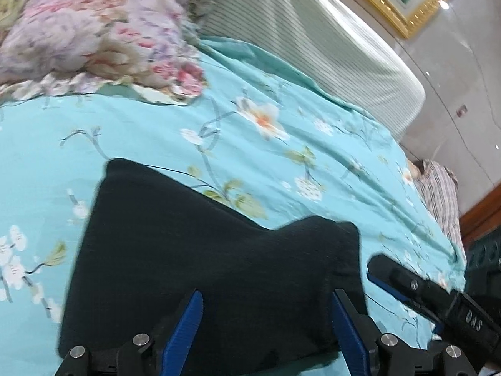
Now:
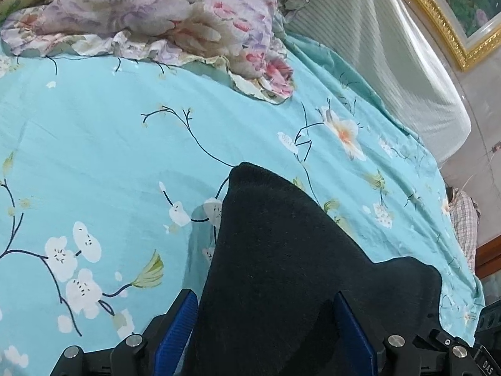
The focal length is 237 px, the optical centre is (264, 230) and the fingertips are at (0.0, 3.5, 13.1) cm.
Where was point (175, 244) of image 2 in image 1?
[74, 232]
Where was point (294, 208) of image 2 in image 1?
[154, 188]
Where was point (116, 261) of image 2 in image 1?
[34, 248]
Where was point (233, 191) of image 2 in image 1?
[102, 180]
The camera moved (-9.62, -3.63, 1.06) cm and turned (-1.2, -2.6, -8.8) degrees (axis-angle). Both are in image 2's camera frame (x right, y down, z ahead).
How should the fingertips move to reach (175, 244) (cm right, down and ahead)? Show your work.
Same point in image 1: (74, 232)
Lens distortion: too large to triangulate
Estimated depth ≈ 15.6 cm
Right of the camera ≈ -6.2 cm
Down from the camera ≈ 1.0 cm
Offset = (right, down, depth) − fingertips = (-6.2, 1.0, 15.6) − (0.0, 3.5, 13.1) = (-6.2, -2.5, 2.5) cm
Would closing now pinch that exact spot? no
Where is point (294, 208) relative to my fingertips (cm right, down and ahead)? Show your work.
Same point in image 1: (154, 188)
Lens distortion: too large to triangulate
Estimated depth ≈ 15.1 cm
Right of the camera = (x − centre x) × depth / focal length = (294 − 264) × 15.1 / 237 = 1.9 cm
Down from the camera = (y − centre y) × depth / focal length = (208 − 230) × 15.1 / 237 = -1.4 cm
Offset = (right, down, depth) − fingertips = (1.9, -1.4, 15.1) − (0.0, 3.5, 13.1) = (1.9, -4.9, 2.0) cm
Would closing now pinch that exact spot? no
